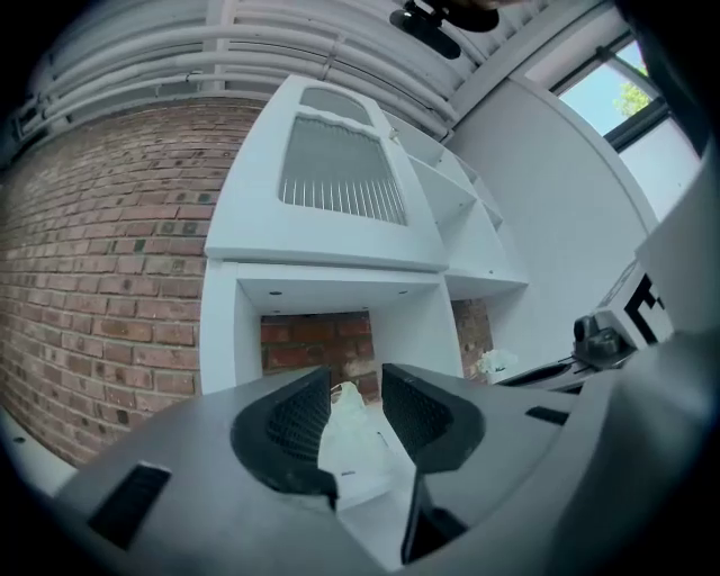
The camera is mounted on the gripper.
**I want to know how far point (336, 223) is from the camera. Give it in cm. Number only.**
17.6

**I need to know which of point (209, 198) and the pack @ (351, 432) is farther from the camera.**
point (209, 198)

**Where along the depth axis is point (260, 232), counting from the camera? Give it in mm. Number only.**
138

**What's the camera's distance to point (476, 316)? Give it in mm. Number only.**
838

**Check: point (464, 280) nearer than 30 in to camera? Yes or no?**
Yes

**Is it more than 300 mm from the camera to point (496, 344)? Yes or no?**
Yes

